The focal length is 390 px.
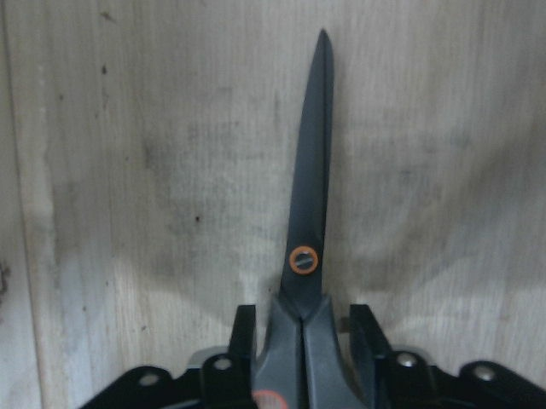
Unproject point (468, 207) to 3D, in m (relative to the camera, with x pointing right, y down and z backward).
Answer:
(0.072, 0.002, -0.149)

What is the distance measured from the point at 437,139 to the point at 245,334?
0.097 metres

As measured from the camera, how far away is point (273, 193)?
150mm

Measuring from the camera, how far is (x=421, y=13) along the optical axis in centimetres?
13.8

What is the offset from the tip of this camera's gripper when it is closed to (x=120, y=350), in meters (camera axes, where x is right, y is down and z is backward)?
(-0.075, 0.002, 0.000)

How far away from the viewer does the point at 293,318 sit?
0.149 metres

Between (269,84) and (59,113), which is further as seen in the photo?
(269,84)

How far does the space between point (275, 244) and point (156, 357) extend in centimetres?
6.9

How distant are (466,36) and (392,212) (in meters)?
0.067

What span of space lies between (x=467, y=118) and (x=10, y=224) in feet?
0.504

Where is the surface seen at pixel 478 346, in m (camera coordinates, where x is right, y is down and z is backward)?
(0.081, 0.058, -0.159)

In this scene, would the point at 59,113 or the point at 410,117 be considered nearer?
the point at 59,113

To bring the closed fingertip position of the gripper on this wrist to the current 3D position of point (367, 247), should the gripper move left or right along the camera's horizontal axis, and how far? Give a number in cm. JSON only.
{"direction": "right", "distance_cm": 2.3}

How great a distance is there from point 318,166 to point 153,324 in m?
0.092

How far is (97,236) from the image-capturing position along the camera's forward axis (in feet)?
0.472

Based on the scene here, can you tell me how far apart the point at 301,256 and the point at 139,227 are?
0.210ft

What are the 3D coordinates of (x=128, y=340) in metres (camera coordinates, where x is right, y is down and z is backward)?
(-0.061, 0.056, -0.161)

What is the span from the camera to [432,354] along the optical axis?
129 millimetres

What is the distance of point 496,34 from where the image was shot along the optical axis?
13.8cm

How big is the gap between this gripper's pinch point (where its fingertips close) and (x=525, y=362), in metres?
0.090

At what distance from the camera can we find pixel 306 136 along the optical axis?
0.142 m

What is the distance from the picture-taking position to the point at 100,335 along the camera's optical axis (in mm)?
148

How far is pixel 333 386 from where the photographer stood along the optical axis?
148 mm
